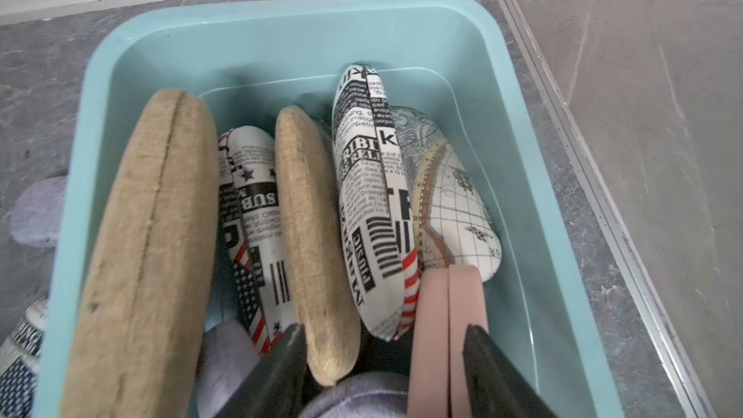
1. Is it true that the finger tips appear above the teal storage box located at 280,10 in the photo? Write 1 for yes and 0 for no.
0
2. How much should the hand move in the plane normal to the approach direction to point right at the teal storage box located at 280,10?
left 6.4cm, then up 9.5cm
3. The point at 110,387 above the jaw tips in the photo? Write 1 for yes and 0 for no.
0
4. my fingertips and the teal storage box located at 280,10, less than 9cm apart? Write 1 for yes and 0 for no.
0
